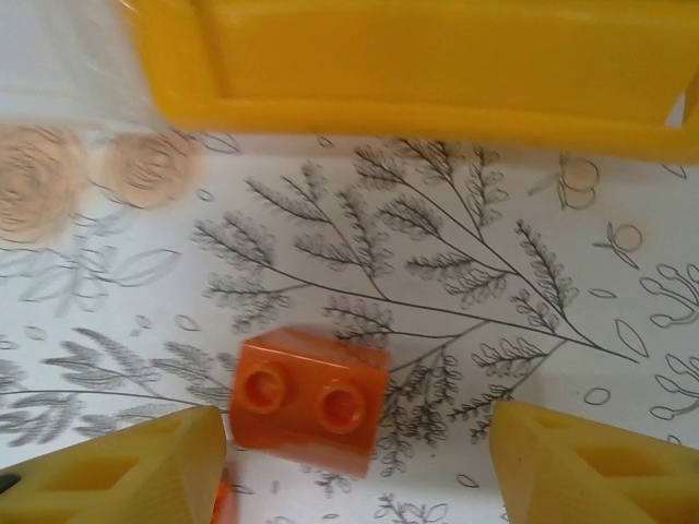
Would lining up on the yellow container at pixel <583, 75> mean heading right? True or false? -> True.
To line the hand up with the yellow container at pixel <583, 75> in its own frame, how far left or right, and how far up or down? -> 4.1 cm to the right and 7.0 cm up.
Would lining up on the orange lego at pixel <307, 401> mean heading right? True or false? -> False.
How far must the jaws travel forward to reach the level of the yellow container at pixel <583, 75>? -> About 1.3 cm.
